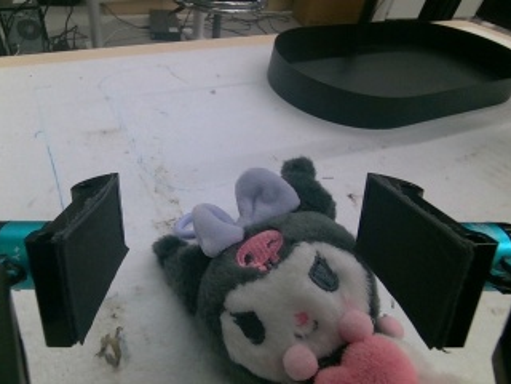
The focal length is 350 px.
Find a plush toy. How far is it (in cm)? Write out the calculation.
Position in the image: (269, 276)
Endpoints: (218, 350), (364, 263)
Size in pixels = √((364 - 218)² + (350 - 263)²) = 170 px
Actual size ≈ 5.9 cm
Depth = focal length · actual size / size in pixels = 350 · 5.9 / 170 = 12.1 cm
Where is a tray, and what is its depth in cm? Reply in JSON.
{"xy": [395, 74], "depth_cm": 38.1}
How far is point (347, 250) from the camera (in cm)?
12.3
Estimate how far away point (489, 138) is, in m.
0.299
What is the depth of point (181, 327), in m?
0.154
